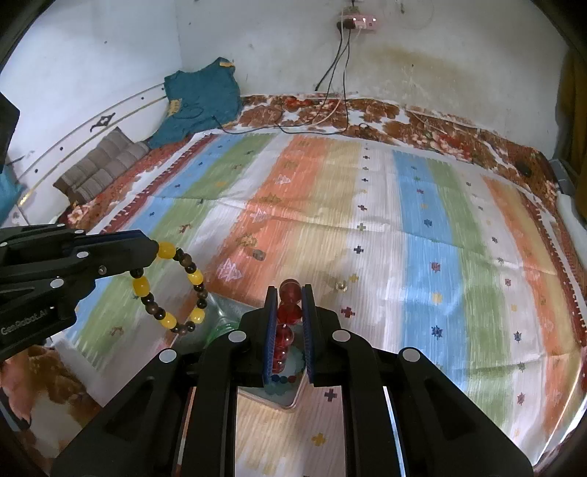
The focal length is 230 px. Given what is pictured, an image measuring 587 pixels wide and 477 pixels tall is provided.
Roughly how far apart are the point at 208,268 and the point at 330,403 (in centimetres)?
26.4

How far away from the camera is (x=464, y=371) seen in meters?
0.202

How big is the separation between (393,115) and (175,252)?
0.936 meters

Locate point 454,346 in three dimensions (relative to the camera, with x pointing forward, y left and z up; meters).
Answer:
(0.232, -0.229, -0.151)

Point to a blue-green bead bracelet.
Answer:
(281, 382)

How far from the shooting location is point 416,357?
6.1cm

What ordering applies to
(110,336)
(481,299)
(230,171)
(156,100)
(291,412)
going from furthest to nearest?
1. (156,100)
2. (230,171)
3. (481,299)
4. (110,336)
5. (291,412)

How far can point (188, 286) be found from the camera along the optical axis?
1.039 feet

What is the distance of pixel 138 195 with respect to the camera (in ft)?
1.714

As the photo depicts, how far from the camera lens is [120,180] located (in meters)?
0.591

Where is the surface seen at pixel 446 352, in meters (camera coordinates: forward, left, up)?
(0.229, -0.211, -0.155)

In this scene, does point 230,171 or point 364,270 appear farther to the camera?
point 230,171

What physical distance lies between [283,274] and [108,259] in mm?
269

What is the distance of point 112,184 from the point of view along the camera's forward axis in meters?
0.582

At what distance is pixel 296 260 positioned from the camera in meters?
0.357

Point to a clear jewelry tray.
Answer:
(290, 399)

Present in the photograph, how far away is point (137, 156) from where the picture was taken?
0.672 metres

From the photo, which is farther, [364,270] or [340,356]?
[364,270]

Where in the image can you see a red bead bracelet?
(288, 312)

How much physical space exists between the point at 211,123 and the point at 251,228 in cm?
66.4
